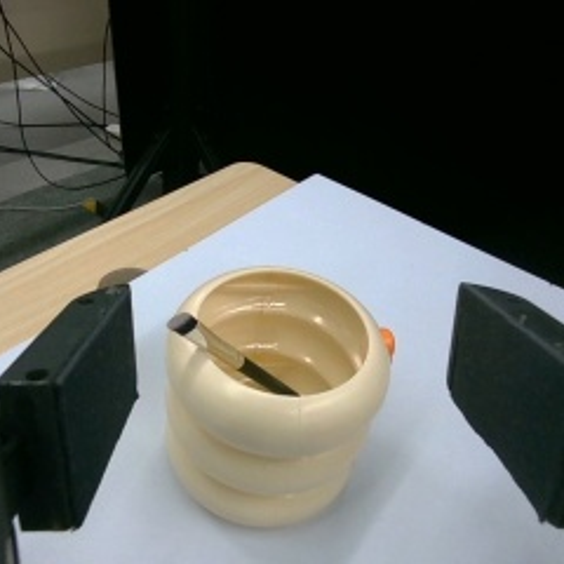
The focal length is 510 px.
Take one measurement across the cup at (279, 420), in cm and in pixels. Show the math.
True span ≈ 12.6 cm
Edges: (279, 269), (279, 527)
Apparent span = 527 - 269 = 258 px
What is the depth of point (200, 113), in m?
1.356
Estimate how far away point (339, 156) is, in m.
1.093
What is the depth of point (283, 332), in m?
0.274
